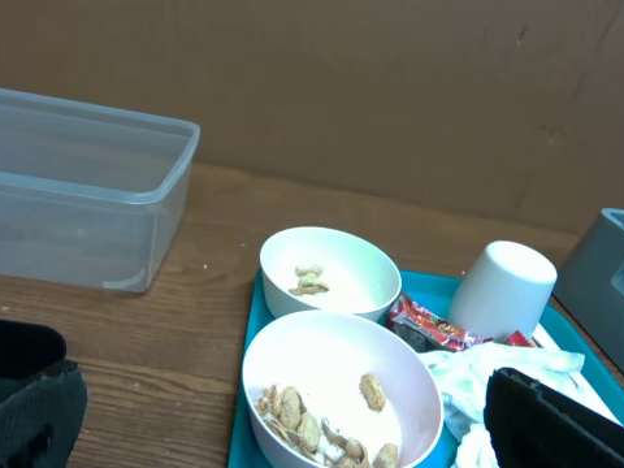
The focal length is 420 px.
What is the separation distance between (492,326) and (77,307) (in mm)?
333

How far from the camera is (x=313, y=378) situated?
0.293 m

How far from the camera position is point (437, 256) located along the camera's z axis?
1.675ft

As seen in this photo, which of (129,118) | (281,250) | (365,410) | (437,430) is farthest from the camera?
(129,118)

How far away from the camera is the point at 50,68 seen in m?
0.544

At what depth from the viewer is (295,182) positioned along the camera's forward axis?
2.003ft

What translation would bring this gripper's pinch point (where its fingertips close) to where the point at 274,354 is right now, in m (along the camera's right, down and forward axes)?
(-0.018, 0.046, 0.184)

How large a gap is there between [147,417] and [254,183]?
376mm

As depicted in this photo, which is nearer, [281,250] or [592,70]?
[281,250]

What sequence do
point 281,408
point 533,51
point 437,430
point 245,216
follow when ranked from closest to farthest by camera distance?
point 437,430 < point 281,408 < point 245,216 < point 533,51

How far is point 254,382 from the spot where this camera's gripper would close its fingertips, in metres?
0.177

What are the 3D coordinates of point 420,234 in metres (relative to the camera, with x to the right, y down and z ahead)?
(0.139, 0.001, 0.553)

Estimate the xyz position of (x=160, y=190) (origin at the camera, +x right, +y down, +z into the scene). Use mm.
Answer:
(-110, -32, 301)

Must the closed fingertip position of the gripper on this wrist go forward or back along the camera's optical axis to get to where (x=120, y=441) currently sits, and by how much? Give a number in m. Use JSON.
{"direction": "forward", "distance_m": 0.143}

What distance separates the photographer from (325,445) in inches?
10.01

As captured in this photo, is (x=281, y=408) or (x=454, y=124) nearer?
(x=281, y=408)

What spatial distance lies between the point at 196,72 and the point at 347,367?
1.401 feet

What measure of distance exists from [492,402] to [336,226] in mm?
428

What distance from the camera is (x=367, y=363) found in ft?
0.979

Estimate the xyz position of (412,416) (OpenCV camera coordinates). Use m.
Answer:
(0.062, 0.113, 0.265)

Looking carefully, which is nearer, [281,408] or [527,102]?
[281,408]

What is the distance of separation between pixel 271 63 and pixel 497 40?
280 millimetres

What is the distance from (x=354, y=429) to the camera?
26.7 centimetres

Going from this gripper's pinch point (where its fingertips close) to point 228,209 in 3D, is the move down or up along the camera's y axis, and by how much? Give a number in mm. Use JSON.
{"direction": "up", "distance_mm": 63}

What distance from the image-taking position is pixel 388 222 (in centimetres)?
56.3

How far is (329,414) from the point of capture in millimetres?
273

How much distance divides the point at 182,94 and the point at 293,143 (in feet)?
0.534
